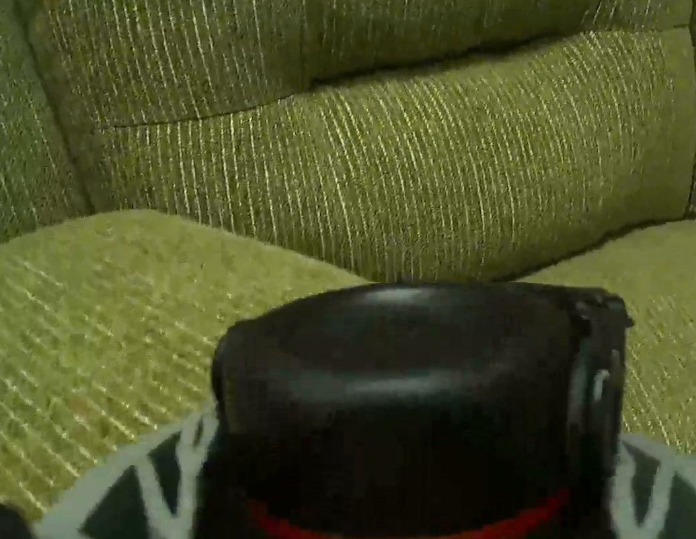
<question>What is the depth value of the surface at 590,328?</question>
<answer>Its depth is about 0.103 m.</answer>
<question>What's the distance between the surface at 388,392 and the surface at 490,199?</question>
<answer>0.505 m</answer>
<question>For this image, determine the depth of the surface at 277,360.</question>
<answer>Roughly 0.095 m from the viewpoint.</answer>
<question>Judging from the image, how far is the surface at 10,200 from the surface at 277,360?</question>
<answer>I'd say 0.468 m.</answer>
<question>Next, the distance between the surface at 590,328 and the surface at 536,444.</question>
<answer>That's roughly 0.024 m.</answer>
